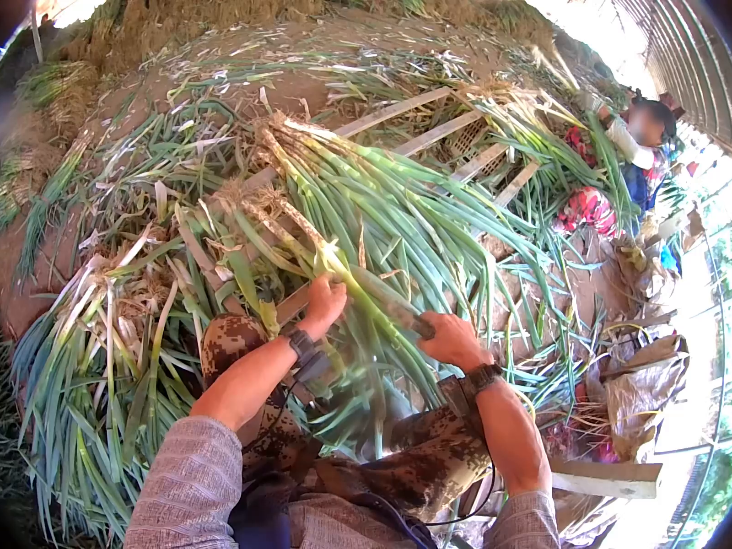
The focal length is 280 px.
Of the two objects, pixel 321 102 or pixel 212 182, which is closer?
pixel 212 182

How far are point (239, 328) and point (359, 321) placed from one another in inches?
10.02

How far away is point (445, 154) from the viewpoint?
1.32 m

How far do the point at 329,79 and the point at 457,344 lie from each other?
1.67 meters

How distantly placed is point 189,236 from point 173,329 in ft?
1.20

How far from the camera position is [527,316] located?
104.1cm

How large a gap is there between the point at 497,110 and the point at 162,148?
1.60 metres

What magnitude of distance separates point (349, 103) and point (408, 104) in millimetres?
552

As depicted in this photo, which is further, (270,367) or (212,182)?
(212,182)

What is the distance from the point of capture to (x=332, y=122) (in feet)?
4.03

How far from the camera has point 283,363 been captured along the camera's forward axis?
16.03 inches

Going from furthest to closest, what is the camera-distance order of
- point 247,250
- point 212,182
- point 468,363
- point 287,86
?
point 287,86 > point 212,182 > point 247,250 > point 468,363

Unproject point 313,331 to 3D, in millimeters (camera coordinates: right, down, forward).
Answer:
(-86, 94, 452)

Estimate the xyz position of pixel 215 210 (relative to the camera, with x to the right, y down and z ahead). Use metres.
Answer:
(-0.393, -0.169, 0.646)

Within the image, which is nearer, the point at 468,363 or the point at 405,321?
the point at 468,363

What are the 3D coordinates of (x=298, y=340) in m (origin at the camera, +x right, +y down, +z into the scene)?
(-0.107, 0.104, 0.426)

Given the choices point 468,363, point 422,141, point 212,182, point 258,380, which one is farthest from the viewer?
point 212,182

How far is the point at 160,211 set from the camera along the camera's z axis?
2.764 feet

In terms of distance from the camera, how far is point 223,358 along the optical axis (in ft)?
1.27

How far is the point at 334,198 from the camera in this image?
2.228ft

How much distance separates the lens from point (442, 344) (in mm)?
435

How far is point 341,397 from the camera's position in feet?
2.71

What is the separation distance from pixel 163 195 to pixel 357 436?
44.41 inches
